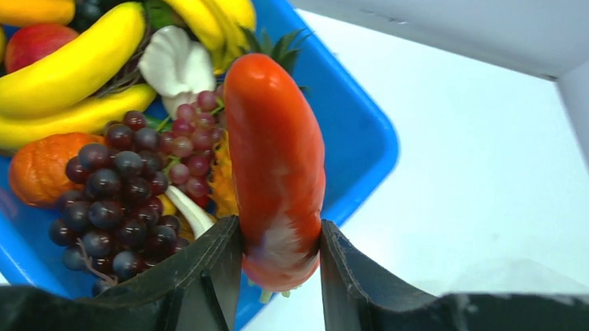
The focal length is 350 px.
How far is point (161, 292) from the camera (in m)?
0.071
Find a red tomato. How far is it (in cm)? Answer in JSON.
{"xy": [276, 142], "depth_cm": 9.0}
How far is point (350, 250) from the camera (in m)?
0.104
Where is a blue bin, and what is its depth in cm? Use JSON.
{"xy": [6, 226], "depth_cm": 19.6}
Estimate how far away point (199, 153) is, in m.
0.318
